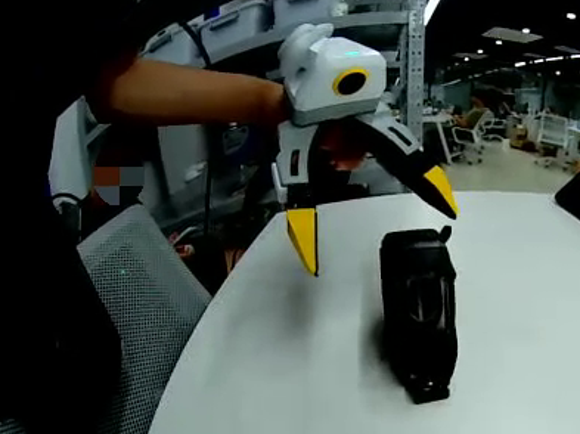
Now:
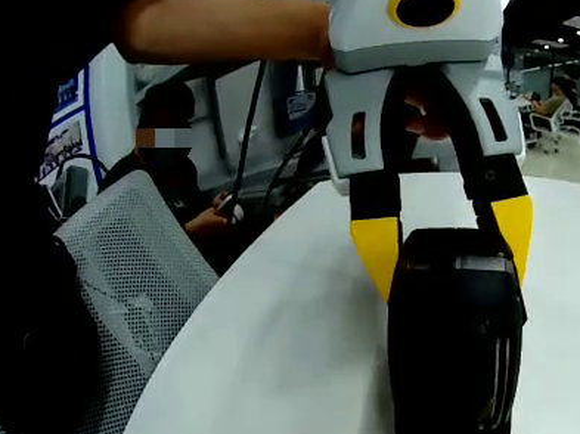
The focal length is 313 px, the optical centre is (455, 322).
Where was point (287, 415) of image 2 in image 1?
[303, 371]
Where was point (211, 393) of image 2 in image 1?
[235, 372]
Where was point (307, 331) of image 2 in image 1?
[304, 319]
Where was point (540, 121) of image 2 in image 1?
[463, 134]
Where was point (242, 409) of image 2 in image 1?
[266, 376]
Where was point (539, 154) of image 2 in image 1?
[463, 166]
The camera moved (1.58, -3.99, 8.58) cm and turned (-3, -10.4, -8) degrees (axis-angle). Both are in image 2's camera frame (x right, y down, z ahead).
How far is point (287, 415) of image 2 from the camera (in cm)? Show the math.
Match in image 1: (303, 371)
Lens distortion: too large to triangulate
Depth by eye: about 15.2 cm
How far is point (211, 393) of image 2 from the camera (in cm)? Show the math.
Match in image 1: (235, 372)
Lens distortion: too large to triangulate
Depth by eye: about 15.7 cm
